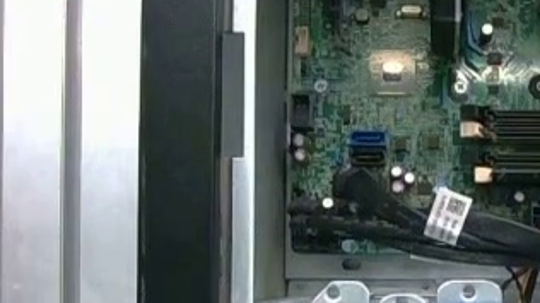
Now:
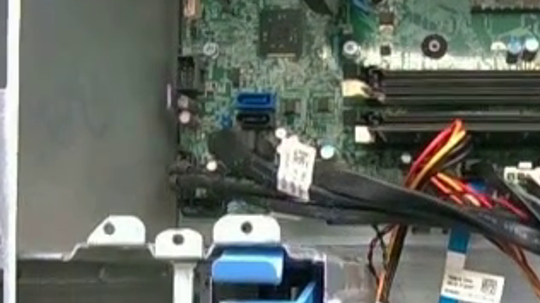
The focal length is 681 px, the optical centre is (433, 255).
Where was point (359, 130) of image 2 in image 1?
[480, 171]
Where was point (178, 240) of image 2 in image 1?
out of view
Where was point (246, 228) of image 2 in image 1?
[468, 292]
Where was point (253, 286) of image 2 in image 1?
out of view
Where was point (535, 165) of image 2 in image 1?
out of view
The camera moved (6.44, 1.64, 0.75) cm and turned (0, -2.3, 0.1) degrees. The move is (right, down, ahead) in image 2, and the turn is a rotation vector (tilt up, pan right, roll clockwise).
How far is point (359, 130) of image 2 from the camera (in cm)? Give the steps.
Match in image 1: (480, 171)
Lens distortion: small
Corrected for the turn = (480, 171) rotated by (0, 2.3, -0.1) degrees = (507, 171)
Disparity in x = 507 − 359 = 148 px
Pixels from centre = 507 − 433 = 74 px
Depth = (focal length × move right − pixels from centre × move ahead) / disparity = (681 × 6.44 − 74 × 0.75) / 148 = (4385.64 − 55.5) / 148 = 4330.14 / 148 = 29.3 cm
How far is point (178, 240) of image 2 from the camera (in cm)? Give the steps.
Match in image 1: out of view, so can't triangulate
Estimated depth ≈ 17.5 cm
